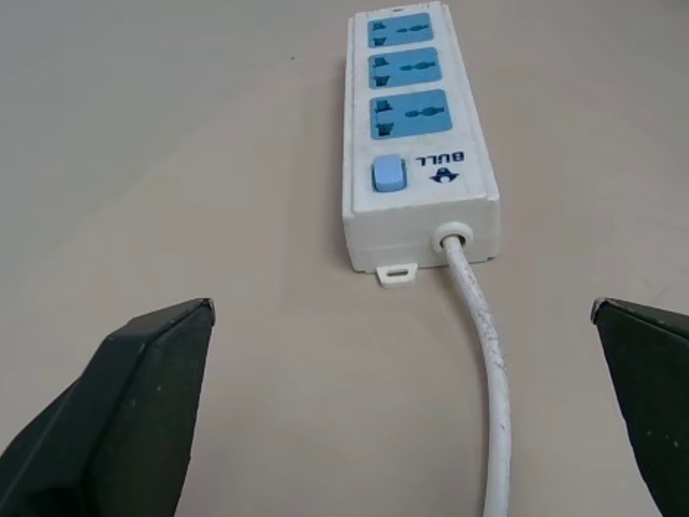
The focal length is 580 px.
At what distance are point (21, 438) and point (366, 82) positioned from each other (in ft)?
0.75

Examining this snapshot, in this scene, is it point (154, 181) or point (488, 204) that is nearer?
point (488, 204)

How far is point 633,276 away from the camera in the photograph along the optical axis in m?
0.21

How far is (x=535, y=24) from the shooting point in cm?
34.7

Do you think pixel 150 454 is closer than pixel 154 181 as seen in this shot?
Yes

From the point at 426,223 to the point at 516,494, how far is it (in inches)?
3.77

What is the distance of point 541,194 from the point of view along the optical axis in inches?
9.75

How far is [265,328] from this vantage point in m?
0.22

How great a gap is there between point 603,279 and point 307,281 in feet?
0.37

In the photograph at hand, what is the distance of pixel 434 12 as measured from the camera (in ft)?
0.97

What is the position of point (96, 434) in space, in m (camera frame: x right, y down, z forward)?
(-0.027, 0.019, 0.062)

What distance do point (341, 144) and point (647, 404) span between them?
9.11 inches

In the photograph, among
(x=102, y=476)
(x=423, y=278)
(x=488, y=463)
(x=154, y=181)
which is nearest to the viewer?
(x=102, y=476)

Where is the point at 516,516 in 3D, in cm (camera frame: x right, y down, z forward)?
(4.8, 7.2, 15.8)

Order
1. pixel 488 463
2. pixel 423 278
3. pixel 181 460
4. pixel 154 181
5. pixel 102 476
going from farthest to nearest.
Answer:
1. pixel 154 181
2. pixel 423 278
3. pixel 488 463
4. pixel 181 460
5. pixel 102 476

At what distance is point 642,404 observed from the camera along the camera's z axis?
0.09m

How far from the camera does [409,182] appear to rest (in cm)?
21.3

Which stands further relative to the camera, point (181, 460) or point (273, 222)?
point (273, 222)

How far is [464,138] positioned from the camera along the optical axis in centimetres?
22.4

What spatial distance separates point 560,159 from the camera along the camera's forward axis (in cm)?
26.2

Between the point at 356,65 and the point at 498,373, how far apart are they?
0.533 ft

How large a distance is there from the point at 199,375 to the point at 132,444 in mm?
27

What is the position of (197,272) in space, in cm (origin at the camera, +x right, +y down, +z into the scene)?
(-6.4, 0.6, 25.2)
